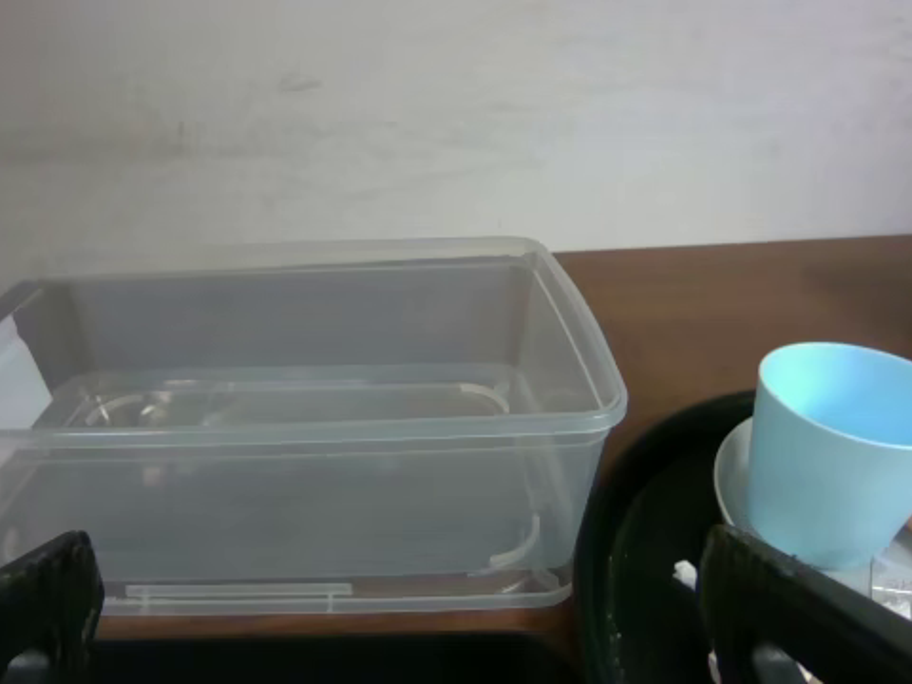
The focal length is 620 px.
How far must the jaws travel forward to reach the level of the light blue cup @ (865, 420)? about 17.2 centimetres
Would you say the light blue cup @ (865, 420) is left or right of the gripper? right
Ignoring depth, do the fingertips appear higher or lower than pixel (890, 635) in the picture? higher
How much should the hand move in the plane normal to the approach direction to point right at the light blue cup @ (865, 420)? 21.7 centimetres right and 8.7 centimetres down
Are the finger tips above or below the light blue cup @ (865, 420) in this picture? below
